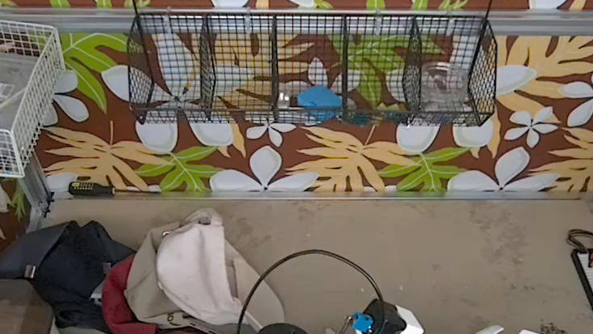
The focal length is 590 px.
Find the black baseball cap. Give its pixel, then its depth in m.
(65, 261), 1.012 m
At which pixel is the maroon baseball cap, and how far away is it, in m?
(123, 321), 0.937 m
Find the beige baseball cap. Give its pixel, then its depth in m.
(146, 297), 0.932 m
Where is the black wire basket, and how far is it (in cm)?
(215, 56), 101.9 cm
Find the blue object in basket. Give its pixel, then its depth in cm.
(317, 96), 98.1 cm
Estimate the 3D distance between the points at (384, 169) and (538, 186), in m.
0.34
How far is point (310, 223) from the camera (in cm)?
119.5
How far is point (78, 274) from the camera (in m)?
1.03
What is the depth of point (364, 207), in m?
1.23
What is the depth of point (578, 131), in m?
1.16
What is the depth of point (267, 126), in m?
1.14
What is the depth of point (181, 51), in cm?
98.0
